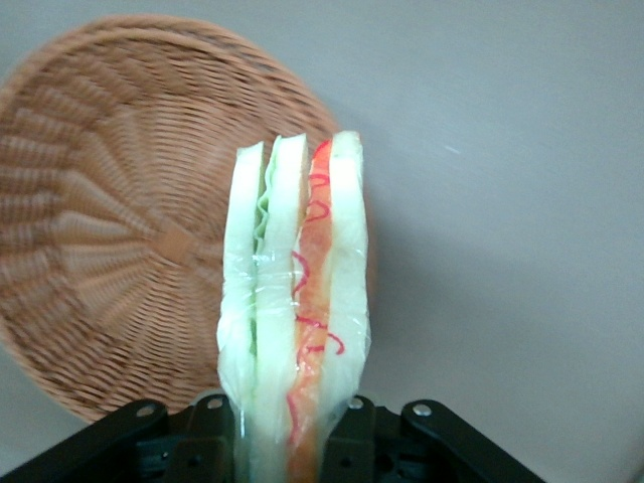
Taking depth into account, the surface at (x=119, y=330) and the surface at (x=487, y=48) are 347 mm apart.
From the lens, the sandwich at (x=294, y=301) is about 121 mm away.
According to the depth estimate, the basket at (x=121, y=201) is 300 mm from the camera.
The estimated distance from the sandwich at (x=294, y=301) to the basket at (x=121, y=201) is 238 mm.
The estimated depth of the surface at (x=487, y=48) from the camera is 257 mm.
